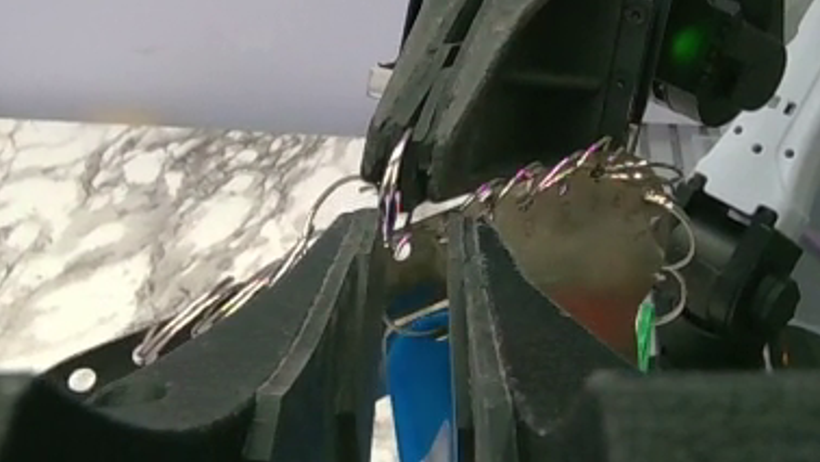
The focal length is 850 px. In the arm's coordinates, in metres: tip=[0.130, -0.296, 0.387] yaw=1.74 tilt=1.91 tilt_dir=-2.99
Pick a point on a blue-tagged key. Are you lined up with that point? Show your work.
Blue-tagged key: pixel (415, 356)
Where the gripper would land if it went straight down: (419, 275)
Offset right in the picture: about -0.002 m
Offset up in the picture: about -0.007 m
Picture right, in the arm's axes = (cos(yaw), sin(yaw)) = (cos(1.74), sin(1.74)) = (-0.168, 0.986)
Picture up, in the arm's axes = (-sin(yaw), cos(yaw)) = (-0.986, -0.168)
Move = offset right * picture right + offset up * picture up = -0.002 * (-0.168, 0.986) + (-0.007) * (-0.986, -0.168) = (0.007, -0.001) m
Target = tip + move = (0.130, -0.296) + (0.007, -0.001) = (0.137, -0.297) m
Length of the move = sqrt(0.007^2 + (-0.001)^2) = 0.007 m
Lined up (within 0.02 m)? 0.007 < 0.02, so yes
